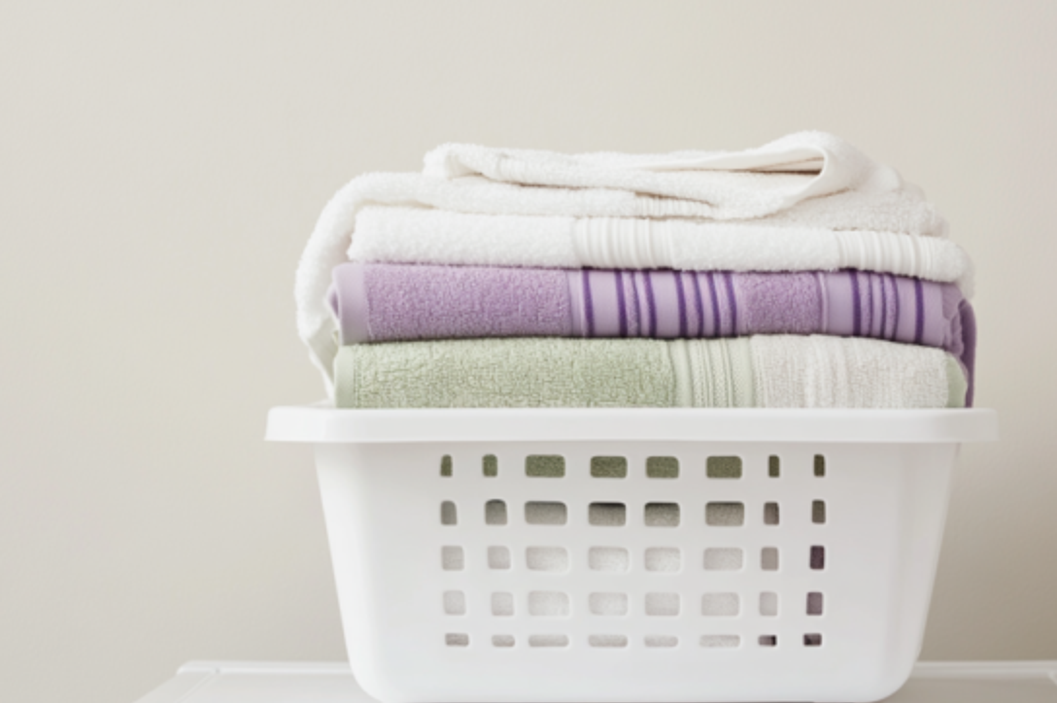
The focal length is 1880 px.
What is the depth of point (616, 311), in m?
1.092
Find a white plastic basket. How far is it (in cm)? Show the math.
Location: (636, 546)
Opposite edges: (333, 546), (939, 546)
Span in pixels = 939 - 333 = 606 px
Real span ≈ 35.6 cm
Distance = focal length * real span / span in pixels = 1880 * 35.6 / 606 = 110.4 cm
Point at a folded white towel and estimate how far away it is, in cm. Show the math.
Location: (628, 216)
Opposite edges: (313, 234), (931, 210)
Span in pixels = sqrt((931 - 313)^2 + (234 - 210)^2) = 618 px
Real span ≈ 36.7 cm
Distance = focal length * real span / span in pixels = 1880 * 36.7 / 618 = 111.6 cm
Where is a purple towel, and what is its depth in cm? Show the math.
Location: (644, 303)
Opposite edges: (329, 298), (970, 309)
Span in pixels = sqrt((970 - 329)^2 + (309 - 298)^2) = 641 px
Real span ≈ 37.3 cm
Distance = focal length * real span / span in pixels = 1880 * 37.3 / 641 = 109.4 cm
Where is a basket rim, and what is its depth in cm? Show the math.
Location: (626, 426)
Opposite edges: (271, 426), (993, 426)
Span in pixels = 993 - 271 = 722 px
Real span ≈ 40.9 cm
Distance = focal length * real span / span in pixels = 1880 * 40.9 / 722 = 106.5 cm
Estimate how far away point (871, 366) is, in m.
1.100
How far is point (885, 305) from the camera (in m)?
1.114
